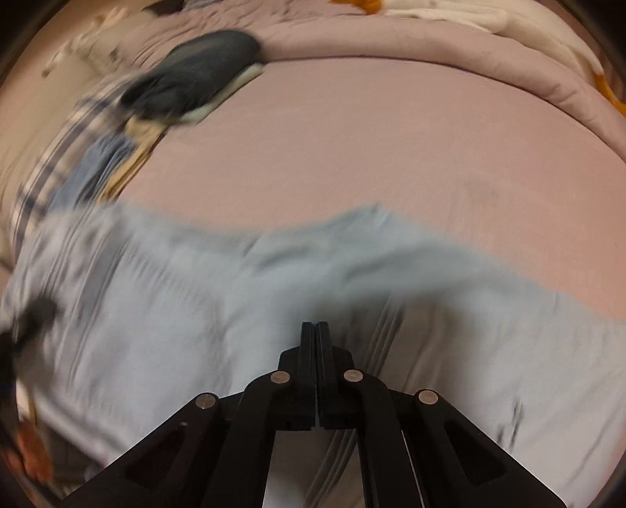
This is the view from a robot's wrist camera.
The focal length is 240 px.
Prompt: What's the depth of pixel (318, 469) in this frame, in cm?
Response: 8.8 cm.

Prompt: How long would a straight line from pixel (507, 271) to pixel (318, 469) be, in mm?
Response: 145 mm.

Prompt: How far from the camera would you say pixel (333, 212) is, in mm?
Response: 150 mm.

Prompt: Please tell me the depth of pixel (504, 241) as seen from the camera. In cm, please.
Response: 11.5 cm.

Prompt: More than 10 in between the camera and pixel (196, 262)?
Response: No.

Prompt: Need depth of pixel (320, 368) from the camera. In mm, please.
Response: 84 mm.

